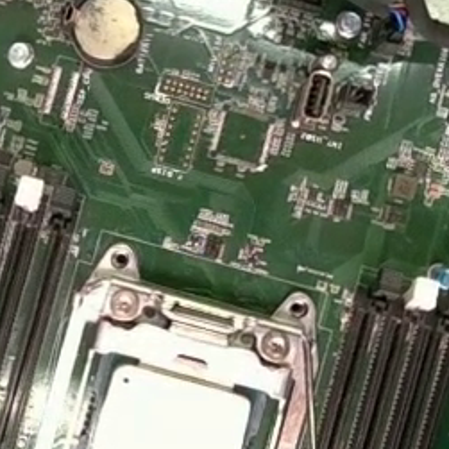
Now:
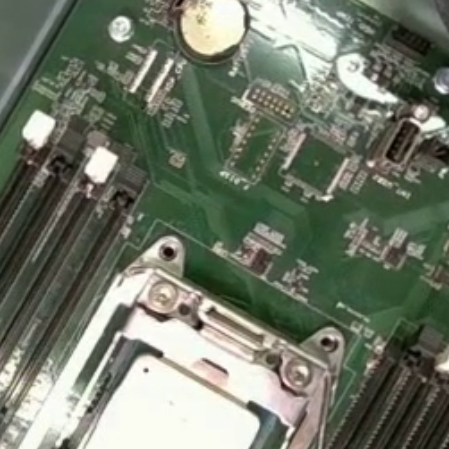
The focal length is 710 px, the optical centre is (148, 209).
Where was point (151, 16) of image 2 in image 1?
[46, 35]
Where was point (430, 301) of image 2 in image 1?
[387, 242]
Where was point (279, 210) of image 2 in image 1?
[218, 191]
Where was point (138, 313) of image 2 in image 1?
[105, 327]
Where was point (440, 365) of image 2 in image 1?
[409, 303]
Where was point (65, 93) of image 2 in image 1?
out of view
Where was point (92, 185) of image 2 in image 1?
[27, 214]
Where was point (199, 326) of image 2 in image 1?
[167, 324]
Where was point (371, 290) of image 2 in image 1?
[327, 246]
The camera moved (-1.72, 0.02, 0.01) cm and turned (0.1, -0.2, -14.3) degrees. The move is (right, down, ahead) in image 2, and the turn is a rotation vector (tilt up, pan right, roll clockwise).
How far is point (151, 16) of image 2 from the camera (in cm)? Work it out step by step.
Same point in image 1: (46, 35)
Lens distortion: small
Corrected for the turn = (46, 35) rotated by (-0.1, 0.2, 14.3) degrees = (94, 17)
Parallax in x = 94 − 151 = -57 px
Pixels from centre = 94 − 148 = -54 px
Depth = (focal length × move right − pixels from centre × move ahead) / parallax = (710 × (-1.72) − (-54) × 0.01) / (-57) = (-1221.2 − (-0.54)) / (-57) = -1220.66 / (-57) = 21.4 cm
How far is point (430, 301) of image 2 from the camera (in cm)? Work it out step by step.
Same point in image 1: (387, 242)
Lens distortion: small
Corrected for the turn = (387, 242) rotated by (-0.1, 0.2, 14.3) degrees = (374, 302)
Parallax in x = 374 − 430 = -56 px
Pixels from centre = 374 − 148 = 226 px
Depth = (focal length × move right − pixels from centre × move ahead) / parallax = (710 × (-1.72) − 226 × 0.01) / (-56) = (-1221.2 − 2.26) / (-56) = -1223.46 / (-56) = 21.8 cm
